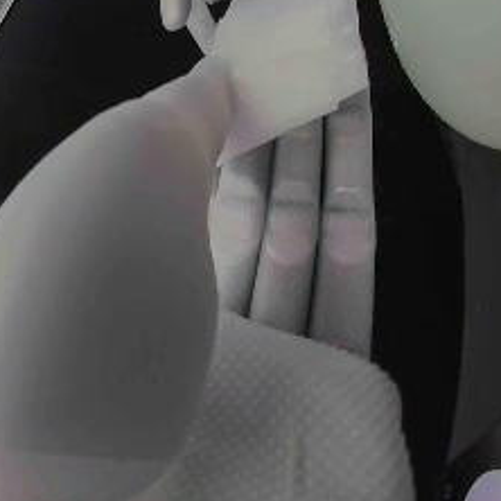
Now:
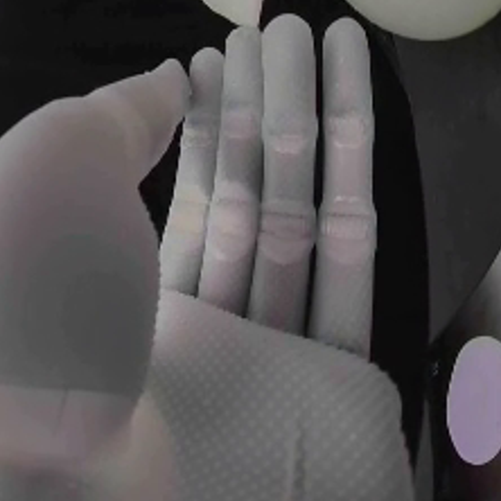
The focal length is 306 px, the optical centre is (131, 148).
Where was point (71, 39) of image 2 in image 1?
[119, 67]
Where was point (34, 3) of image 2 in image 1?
[88, 24]
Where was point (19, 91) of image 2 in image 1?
[61, 108]
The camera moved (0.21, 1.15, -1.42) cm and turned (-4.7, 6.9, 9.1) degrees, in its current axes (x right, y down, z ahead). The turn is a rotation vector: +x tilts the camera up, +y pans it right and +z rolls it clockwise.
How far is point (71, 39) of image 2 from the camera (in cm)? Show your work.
Same point in image 1: (119, 67)
Lens distortion: too large to triangulate
Depth ≈ 98.1 cm
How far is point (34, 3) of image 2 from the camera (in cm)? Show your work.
Same point in image 1: (88, 24)
Lens distortion: too large to triangulate
Depth ≈ 113.2 cm
